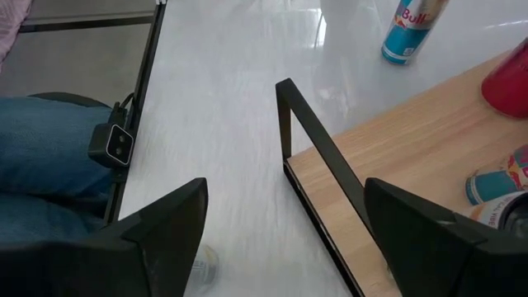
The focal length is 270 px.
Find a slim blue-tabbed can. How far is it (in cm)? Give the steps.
Location: (417, 15)
Edges: (393, 17), (427, 35)
Span in the image = √((427 - 393)² + (35 - 17)²) = 38 px
Actual span ≈ 5.0 cm
Depth = focal length · actual span / span in the image = 270 · 5.0 / 38 = 35.5 cm
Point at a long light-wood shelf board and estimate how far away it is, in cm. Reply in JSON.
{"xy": [424, 144], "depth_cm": 28.9}
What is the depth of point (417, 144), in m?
0.290
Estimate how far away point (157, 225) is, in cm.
6.6
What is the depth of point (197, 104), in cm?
40.1
